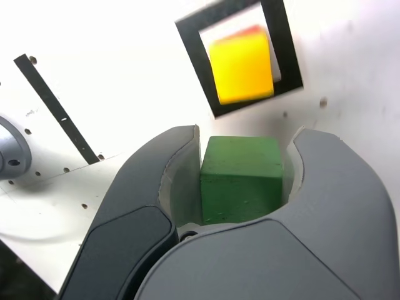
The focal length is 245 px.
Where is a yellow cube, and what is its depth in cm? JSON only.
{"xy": [242, 67], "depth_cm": 17.0}
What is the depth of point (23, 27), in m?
0.258
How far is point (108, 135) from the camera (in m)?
0.309
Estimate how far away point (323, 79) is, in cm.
24.0
